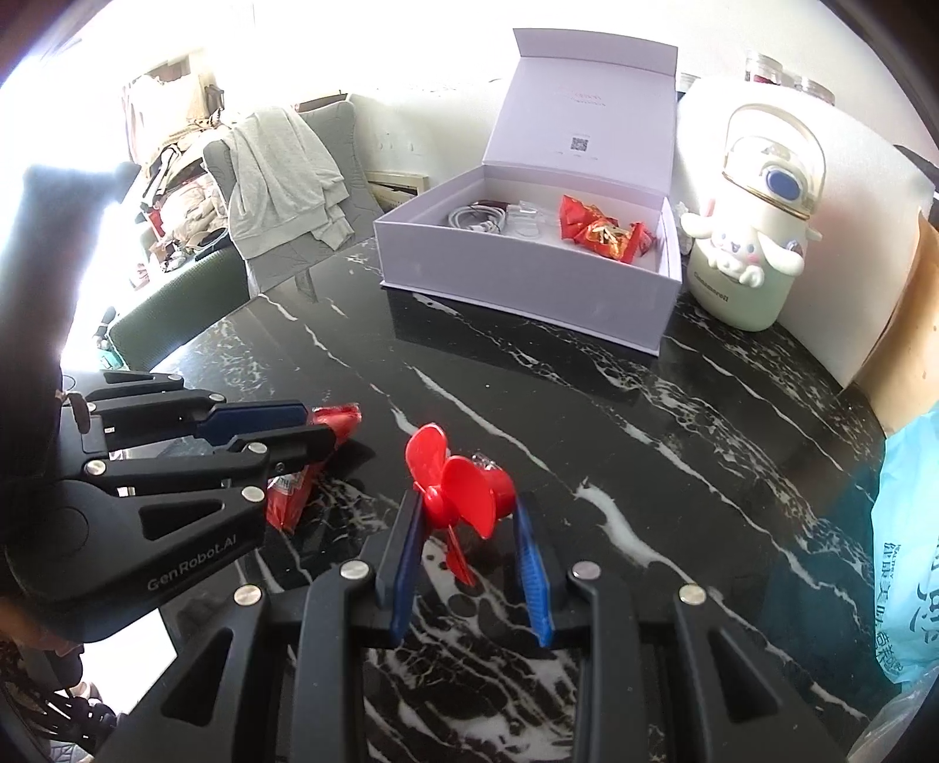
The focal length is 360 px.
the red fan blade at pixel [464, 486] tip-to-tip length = 2.2 centimetres
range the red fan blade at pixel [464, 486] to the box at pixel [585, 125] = 44.6 centimetres
